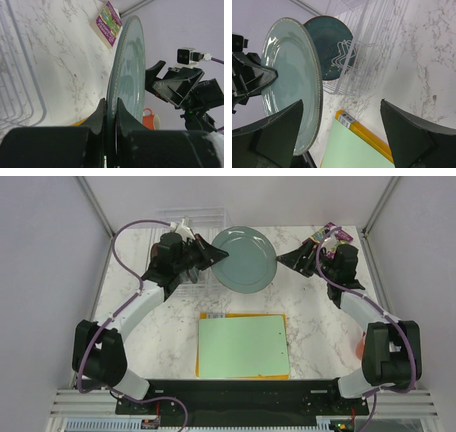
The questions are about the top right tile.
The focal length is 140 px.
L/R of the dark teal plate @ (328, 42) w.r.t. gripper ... Left
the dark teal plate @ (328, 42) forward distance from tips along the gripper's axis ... 34.1 centimetres
